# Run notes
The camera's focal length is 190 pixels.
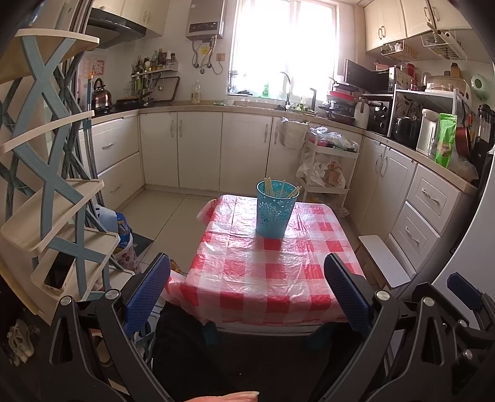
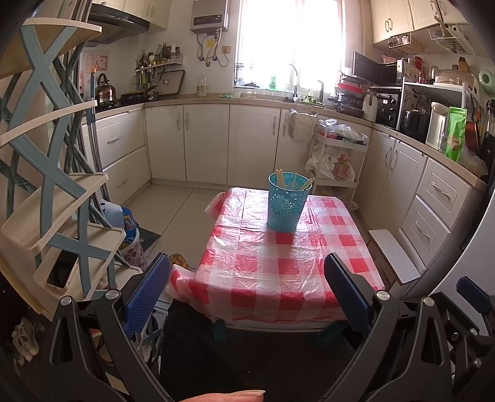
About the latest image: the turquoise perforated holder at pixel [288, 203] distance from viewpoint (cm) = 53
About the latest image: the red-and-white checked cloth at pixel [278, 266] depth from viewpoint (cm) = 47
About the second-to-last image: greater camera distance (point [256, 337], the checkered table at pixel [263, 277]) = point [256, 337]
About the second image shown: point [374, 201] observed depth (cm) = 116
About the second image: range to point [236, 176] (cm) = 158
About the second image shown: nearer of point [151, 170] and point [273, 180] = point [273, 180]
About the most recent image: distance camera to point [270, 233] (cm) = 59
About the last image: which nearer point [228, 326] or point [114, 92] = point [228, 326]
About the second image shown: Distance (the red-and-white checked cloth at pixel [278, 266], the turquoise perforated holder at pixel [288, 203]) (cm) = 18
